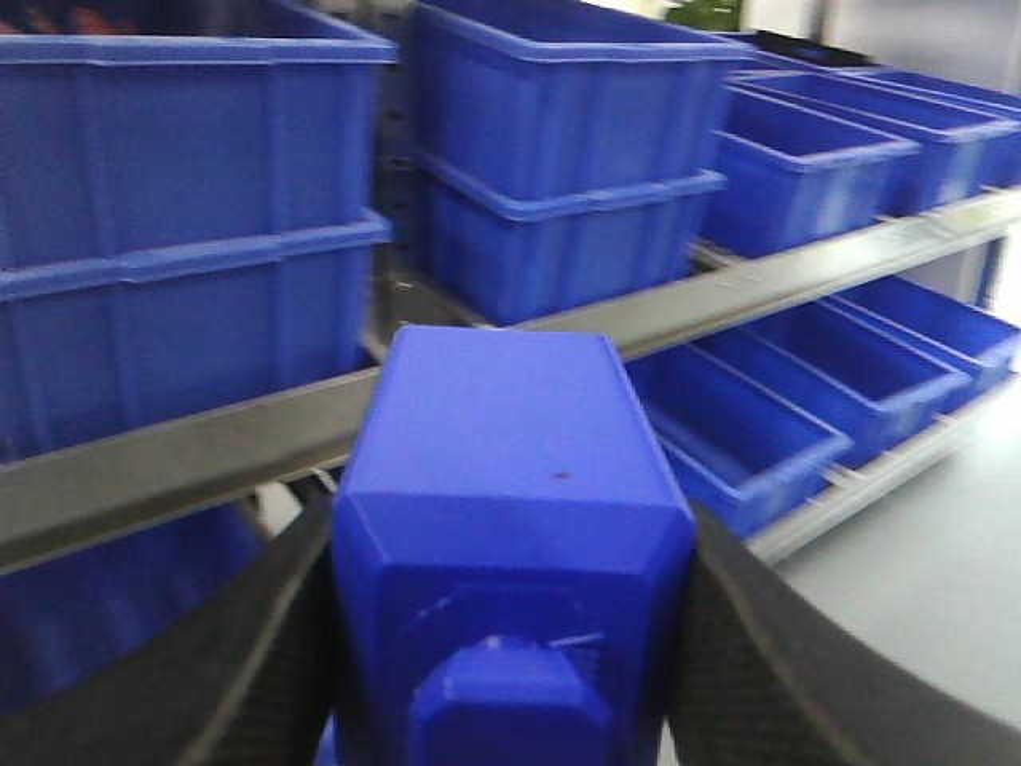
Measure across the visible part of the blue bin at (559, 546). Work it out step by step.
Physical span ≈ 4.4 cm
Opposite edges: (334, 546), (691, 546)
Span in the image = 691 − 334 = 357 px
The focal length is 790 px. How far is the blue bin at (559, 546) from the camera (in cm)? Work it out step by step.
Distance from the camera = focal length × physical span / span in the image = 790 × 4.4 / 357 = 9.7 cm
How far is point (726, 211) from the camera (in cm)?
125.8
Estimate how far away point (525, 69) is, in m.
0.80
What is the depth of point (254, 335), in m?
0.74
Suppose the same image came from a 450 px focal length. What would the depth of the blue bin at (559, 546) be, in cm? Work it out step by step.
Distance from the camera = focal length × physical span / span in the image = 450 × 4.4 / 357 = 5.5 cm
